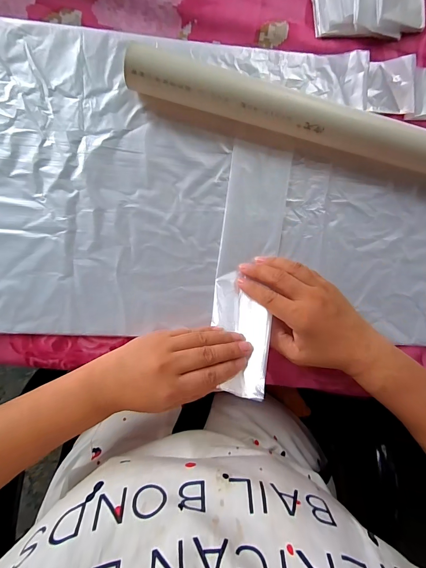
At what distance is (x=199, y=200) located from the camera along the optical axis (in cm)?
31.3

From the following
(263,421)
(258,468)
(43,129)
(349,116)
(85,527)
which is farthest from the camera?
(263,421)

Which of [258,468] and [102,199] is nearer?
[258,468]

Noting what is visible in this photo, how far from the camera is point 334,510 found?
0.754 ft

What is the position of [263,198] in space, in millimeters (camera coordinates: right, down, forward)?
(55, -92, 314)

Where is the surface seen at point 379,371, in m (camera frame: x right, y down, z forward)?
(0.153, 0.080, 0.268)

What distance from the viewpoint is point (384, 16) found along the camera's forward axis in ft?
0.935

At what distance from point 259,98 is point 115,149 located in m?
0.151

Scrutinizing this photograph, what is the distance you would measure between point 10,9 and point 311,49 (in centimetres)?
29.7

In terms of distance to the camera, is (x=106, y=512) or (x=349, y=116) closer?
(x=106, y=512)

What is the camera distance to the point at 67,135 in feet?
0.992

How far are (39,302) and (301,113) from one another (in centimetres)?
31.8

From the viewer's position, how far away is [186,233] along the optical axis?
316 mm

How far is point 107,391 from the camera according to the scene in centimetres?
26.9

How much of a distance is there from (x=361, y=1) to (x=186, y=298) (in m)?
0.345

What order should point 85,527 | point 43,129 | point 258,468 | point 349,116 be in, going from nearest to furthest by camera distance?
point 85,527, point 258,468, point 349,116, point 43,129

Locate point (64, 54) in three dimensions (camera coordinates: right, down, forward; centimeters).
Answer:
(-14.5, -22.6, 29.5)

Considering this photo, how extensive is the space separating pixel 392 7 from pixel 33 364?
524mm

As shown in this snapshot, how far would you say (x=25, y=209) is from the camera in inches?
12.21

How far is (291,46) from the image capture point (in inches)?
11.78

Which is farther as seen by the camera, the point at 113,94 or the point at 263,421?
the point at 263,421

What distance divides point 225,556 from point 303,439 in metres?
0.213

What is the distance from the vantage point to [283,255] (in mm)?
318
